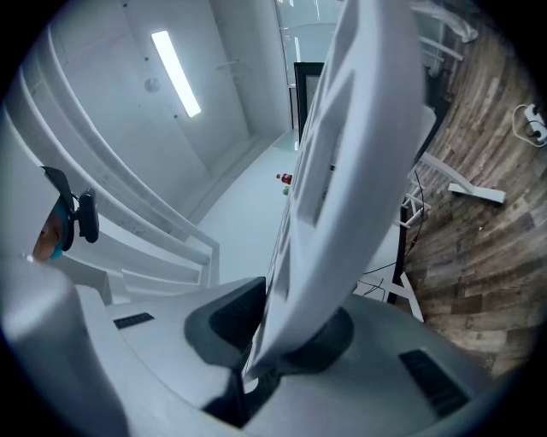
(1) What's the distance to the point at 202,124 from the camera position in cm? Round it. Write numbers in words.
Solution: Two hundred three centimetres.
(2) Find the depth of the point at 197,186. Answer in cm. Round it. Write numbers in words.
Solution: Two hundred forty-two centimetres.
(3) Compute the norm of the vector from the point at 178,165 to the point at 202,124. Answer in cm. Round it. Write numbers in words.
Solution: Ninety-six centimetres.
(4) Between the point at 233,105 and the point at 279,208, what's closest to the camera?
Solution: The point at 279,208.
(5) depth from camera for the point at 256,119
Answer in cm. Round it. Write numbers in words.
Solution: Two hundred sixty-five centimetres.
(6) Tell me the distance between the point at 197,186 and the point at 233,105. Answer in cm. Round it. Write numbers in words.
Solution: Two hundred six centimetres.
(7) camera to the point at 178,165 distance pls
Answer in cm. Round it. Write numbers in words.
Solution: One hundred ninety-three centimetres.
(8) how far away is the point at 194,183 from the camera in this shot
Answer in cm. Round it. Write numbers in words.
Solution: Two hundred forty-two centimetres.
